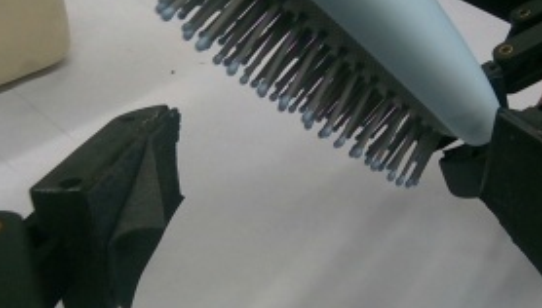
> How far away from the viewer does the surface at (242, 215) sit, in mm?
Maybe 219 mm.
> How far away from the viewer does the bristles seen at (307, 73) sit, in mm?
Maybe 110 mm.
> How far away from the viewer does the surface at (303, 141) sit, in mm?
Maybe 262 mm.
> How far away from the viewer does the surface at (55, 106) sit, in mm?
Maybe 249 mm.
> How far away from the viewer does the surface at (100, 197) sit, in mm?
Maybe 77 mm.
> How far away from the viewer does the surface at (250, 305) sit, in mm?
Maybe 187 mm.
